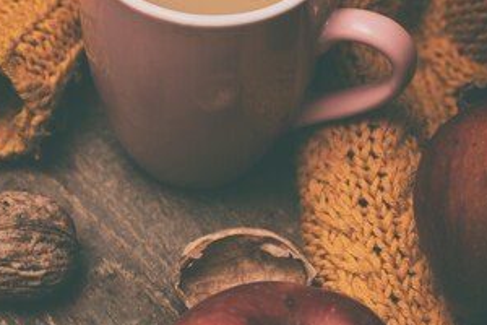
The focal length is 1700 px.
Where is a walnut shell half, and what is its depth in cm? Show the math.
Position in the image: (237, 262)
Opposite edges: (177, 270), (304, 255)
Size in the image = √((304 - 177)² + (270 - 255)²) = 128 px
Actual size ≈ 4.0 cm
Depth = focal length × actual size / size in the image = 1700 × 4.0 / 128 = 53.1 cm
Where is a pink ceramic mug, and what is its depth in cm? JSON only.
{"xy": [223, 59], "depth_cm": 50.0}
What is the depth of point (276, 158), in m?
0.571
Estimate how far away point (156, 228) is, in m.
0.554
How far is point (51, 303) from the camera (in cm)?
53.6
